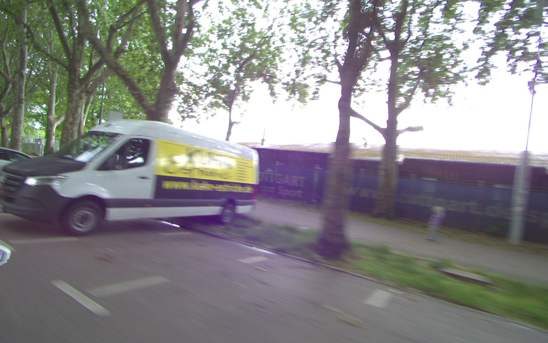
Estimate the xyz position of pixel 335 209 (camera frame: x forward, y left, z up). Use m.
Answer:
(6.72, -1.43, -0.69)

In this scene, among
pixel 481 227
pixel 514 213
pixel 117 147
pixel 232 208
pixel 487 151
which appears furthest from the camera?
pixel 487 151

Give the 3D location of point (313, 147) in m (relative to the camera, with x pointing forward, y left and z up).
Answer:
(22.80, -3.10, 2.43)

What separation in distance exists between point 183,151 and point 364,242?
18.0ft

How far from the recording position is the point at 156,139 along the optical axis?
22.0 feet

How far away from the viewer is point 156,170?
673cm

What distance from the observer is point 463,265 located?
6.90 meters

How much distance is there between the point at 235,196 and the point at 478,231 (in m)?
10.5

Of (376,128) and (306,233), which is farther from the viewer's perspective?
(376,128)

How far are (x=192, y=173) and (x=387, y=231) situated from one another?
7.33m

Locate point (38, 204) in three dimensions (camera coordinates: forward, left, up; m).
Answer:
(4.87, 4.09, -0.42)

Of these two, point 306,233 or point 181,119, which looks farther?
point 181,119

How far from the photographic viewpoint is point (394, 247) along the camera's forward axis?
8.00m

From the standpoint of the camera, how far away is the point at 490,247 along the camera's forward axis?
967 cm

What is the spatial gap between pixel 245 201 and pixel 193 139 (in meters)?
3.07

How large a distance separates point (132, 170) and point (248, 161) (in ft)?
14.3

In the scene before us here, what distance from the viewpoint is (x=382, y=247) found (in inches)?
296

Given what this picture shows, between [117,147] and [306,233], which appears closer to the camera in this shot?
[117,147]

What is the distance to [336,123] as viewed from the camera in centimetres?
675

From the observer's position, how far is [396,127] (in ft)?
42.3

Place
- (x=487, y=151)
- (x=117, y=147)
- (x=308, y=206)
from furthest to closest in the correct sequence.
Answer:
(x=487, y=151), (x=308, y=206), (x=117, y=147)

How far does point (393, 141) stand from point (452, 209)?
3879 millimetres

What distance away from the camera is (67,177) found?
509 cm
